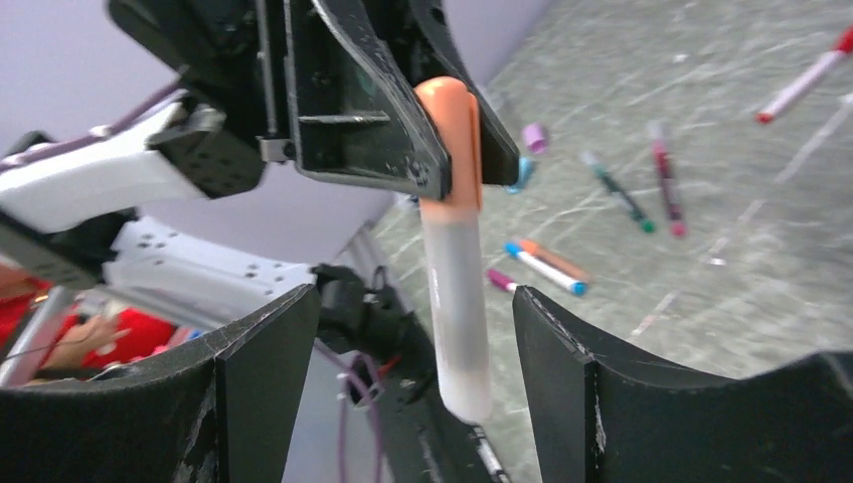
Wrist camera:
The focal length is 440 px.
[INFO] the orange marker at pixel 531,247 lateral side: right
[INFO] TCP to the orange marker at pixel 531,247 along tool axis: 226 millimetres
